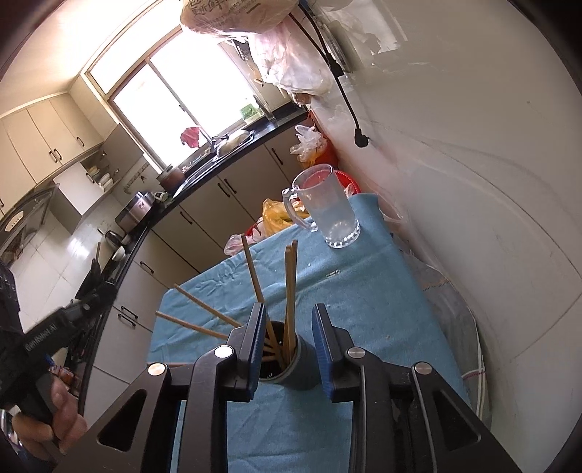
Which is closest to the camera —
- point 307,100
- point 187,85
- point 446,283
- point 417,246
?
point 446,283

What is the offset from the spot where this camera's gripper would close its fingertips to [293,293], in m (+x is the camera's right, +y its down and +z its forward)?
(0.005, 0.001, 0.072)

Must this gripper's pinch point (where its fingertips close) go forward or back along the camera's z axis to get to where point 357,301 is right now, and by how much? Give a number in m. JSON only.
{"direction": "forward", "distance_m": 0.212}

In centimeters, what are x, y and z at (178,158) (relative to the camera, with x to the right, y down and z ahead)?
(-101.0, -86.8, 177.3)

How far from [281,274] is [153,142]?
198.9 cm

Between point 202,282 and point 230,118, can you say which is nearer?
point 202,282

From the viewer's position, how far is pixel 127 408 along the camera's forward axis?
0.045m

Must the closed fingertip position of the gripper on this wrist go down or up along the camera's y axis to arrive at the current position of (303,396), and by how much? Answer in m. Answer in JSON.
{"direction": "down", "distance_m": 0.176}

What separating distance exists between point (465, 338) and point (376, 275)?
237 mm

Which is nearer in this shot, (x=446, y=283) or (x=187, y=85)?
(x=446, y=283)

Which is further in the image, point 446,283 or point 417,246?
point 417,246

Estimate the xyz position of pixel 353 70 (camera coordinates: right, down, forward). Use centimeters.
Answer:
(13.0, -35.4, 31.3)

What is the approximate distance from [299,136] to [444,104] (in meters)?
0.983

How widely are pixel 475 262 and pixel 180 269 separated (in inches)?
72.24

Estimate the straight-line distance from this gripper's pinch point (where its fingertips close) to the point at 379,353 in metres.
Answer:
0.215

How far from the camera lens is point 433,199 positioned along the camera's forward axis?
339 mm

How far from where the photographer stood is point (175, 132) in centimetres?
161.0

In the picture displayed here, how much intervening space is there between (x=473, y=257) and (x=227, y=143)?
4.975 feet

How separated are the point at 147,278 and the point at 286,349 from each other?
141.5 cm

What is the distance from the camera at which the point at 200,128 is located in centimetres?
160.3

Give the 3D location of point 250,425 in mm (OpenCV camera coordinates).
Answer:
(-58, 278, 276)

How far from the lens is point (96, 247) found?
55.17 inches

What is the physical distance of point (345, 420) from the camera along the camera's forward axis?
0.739 ft

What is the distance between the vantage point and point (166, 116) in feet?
4.885

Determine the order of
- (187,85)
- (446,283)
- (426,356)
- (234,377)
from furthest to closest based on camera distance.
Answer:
(187,85) > (446,283) > (426,356) > (234,377)

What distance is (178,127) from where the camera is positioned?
5.207 ft

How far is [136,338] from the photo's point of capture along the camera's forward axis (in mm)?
1009
